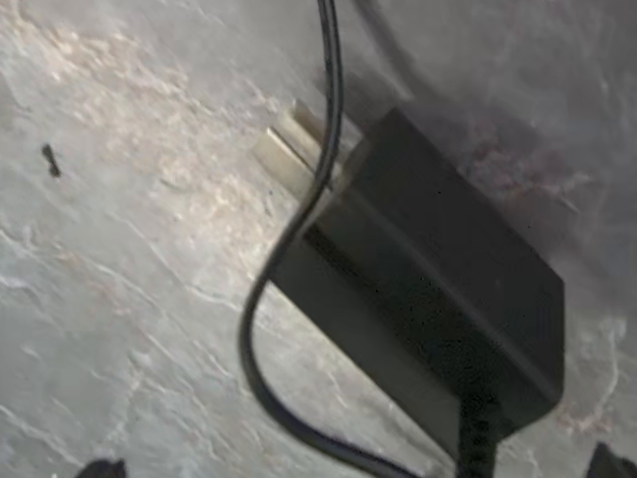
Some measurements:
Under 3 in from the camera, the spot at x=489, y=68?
no
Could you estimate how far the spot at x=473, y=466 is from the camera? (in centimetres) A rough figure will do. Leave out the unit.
11
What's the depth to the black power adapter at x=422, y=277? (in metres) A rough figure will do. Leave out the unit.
0.11
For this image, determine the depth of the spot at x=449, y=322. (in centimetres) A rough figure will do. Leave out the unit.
11
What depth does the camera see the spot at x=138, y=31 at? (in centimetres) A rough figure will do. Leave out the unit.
14
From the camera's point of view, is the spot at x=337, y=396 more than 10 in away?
no
